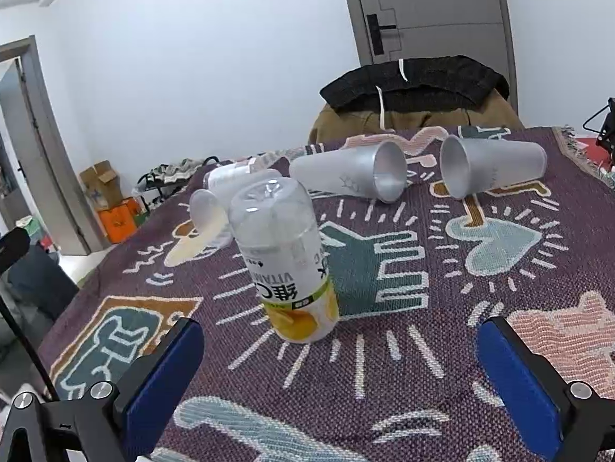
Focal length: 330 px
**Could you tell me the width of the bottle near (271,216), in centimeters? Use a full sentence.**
The span of the bottle near (271,216) from edge to edge is 5.6 centimeters.

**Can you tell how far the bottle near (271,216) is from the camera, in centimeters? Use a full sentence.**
The bottle near (271,216) appears at a camera distance of 21.5 centimeters.

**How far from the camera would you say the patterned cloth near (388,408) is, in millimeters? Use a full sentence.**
The patterned cloth near (388,408) sits 200 millimeters from the camera.

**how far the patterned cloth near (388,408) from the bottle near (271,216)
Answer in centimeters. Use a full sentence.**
Going straight from the patterned cloth near (388,408) to the bottle near (271,216) covers 15.5 centimeters.

